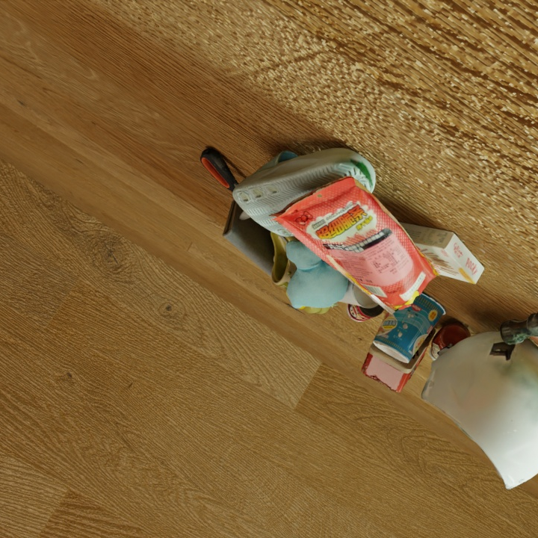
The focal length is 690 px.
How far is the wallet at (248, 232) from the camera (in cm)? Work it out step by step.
Endpoints: (234, 200), (269, 274)
Actual size ≈ 15.0 cm
Size in pixels = sqrt((269 - 234)^2 + (274 - 200)^2) = 82 px
Depth = focal length * actual size / size in pixels = 690 * 15.0 / 82 = 126.2 cm
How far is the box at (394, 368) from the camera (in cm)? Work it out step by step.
Endpoints: (432, 328), (397, 392)
Actual size ≈ 13.6 cm
Size in pixels = sqrt((432 - 397)^2 + (392 - 328)^2) = 73 px
Depth = focal length * actual size / size in pixels = 690 * 13.6 / 73 = 128.5 cm
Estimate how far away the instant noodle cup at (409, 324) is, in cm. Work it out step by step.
Endpoints: (429, 296), (387, 355)
Actual size ≈ 12.4 cm
Size in pixels = sqrt((429 - 387)^2 + (355 - 296)^2) = 72 px
Depth = focal length * actual size / size in pixels = 690 * 12.4 / 72 = 118.8 cm
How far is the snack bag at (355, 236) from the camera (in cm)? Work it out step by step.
Endpoints: (309, 194), (421, 293)
Actual size ≈ 17.9 cm
Size in pixels = sqrt((421 - 309)^2 + (293 - 194)^2) = 149 px
Depth = focal length * actual size / size in pixels = 690 * 17.9 / 149 = 82.9 cm
